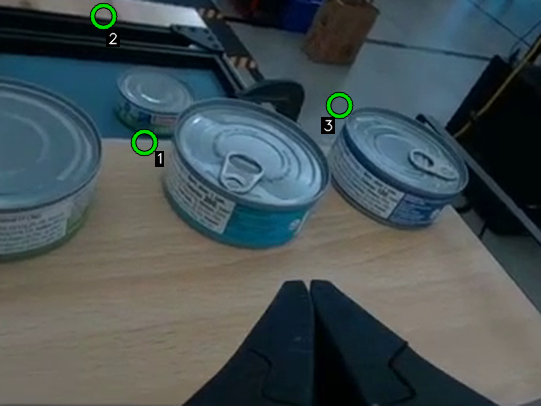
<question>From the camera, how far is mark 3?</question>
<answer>257.8 cm</answer>
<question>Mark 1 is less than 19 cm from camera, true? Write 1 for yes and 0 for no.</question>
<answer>0</answer>
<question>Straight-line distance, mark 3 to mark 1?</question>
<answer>236.6 cm</answer>
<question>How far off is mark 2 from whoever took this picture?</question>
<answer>67.9 cm</answer>
